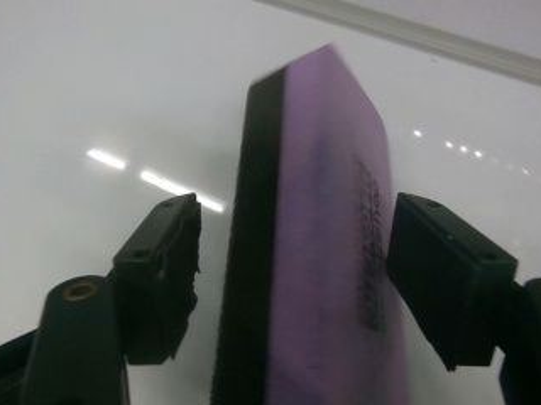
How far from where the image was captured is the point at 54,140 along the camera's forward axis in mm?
150

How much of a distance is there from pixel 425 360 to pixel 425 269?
2.35 inches

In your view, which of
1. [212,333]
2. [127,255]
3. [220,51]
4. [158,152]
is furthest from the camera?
[220,51]

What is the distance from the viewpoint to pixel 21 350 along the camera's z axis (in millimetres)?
60

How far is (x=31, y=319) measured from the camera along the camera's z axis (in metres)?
0.12

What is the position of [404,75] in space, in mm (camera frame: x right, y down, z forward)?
(65, -61, 179)

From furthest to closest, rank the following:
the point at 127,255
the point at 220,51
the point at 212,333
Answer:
the point at 220,51
the point at 212,333
the point at 127,255

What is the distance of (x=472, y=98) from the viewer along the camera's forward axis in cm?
17.5

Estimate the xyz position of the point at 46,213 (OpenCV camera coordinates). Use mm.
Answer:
(-85, 4, 136)

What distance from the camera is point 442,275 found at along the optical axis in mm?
76

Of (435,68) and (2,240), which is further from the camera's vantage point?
(435,68)

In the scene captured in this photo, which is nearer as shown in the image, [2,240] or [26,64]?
[2,240]

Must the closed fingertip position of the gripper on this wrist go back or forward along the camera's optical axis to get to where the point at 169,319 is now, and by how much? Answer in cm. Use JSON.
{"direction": "back", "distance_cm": 3.8}

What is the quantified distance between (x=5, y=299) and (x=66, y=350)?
0.10m

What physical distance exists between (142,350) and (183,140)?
3.95 inches

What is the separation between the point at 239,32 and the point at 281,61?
2.8 centimetres

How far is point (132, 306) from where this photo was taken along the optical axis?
68mm

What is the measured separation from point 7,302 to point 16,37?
13.1 centimetres

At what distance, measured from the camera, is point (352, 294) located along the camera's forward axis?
0.276ft

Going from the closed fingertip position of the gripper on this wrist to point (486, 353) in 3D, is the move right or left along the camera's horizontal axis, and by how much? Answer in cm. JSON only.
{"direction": "right", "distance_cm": 3.7}

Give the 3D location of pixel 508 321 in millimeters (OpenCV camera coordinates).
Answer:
(43, 22, 68)

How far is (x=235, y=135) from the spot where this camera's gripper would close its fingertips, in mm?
60

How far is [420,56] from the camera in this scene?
0.606 ft

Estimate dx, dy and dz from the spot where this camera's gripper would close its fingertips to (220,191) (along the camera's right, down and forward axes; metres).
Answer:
(-0.025, -0.011, 0.033)

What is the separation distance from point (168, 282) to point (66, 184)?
0.308 feet

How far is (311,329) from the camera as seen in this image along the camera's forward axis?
8.6cm

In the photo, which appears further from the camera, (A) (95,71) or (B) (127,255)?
(A) (95,71)
